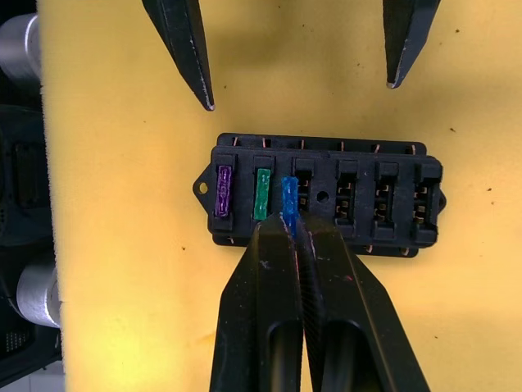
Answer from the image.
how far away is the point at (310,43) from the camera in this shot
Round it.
Estimated at 14 centimeters.
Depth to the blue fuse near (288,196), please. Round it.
I'd estimate 10 centimeters.
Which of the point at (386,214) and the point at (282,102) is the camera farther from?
The point at (282,102) is further.
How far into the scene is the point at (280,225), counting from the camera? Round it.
Approximately 9 centimeters.
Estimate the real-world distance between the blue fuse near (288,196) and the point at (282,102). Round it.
approx 6 centimeters
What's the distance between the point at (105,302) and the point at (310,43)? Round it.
I'd say 15 centimeters.
